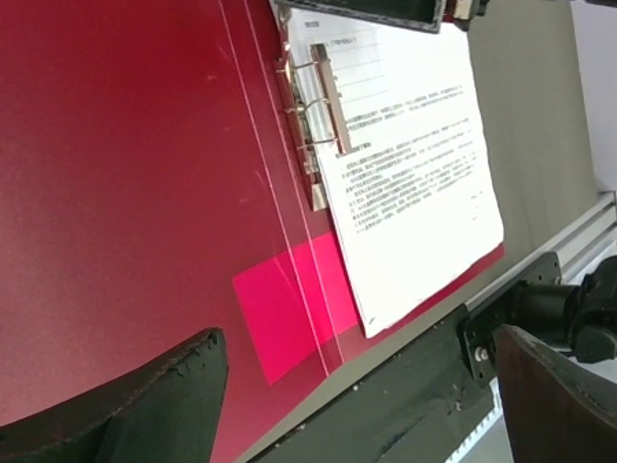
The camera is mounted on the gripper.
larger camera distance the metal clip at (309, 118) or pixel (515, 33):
Pixel (515, 33).
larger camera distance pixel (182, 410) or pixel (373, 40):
Pixel (373, 40).
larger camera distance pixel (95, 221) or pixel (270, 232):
Pixel (270, 232).
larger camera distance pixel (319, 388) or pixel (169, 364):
Pixel (319, 388).
